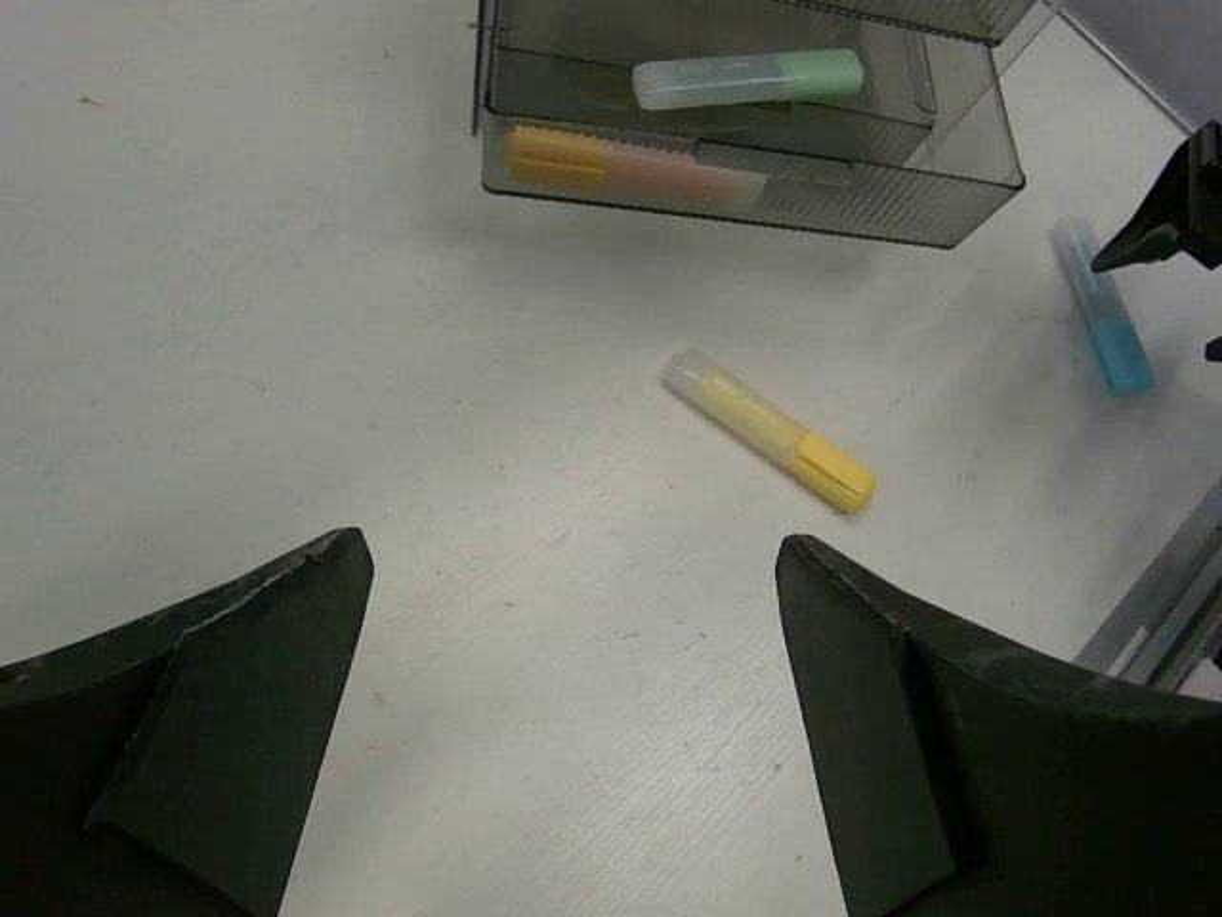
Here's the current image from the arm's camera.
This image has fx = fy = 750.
[request] Of the green highlighter located at (749, 79) or the blue highlighter located at (1104, 331), which one would someone be wrong to call the one on the left in this photo?
[reply] the blue highlighter
[request] For a vector drawn from the green highlighter located at (749, 79) to the blue highlighter located at (1104, 331) in image coordinates, does its horizontal component point right or left?
[reply] right
[request] Sorting by position in the frame with the lowest in the image listed first, which of the green highlighter located at (749, 79) or the blue highlighter located at (1104, 331) comes first?
[reply] the blue highlighter
[request] Trimming the image upward from its lower edge, which of the yellow highlighter located at (768, 428) or the green highlighter located at (749, 79) is the first to be trimmed off?
[reply] the yellow highlighter
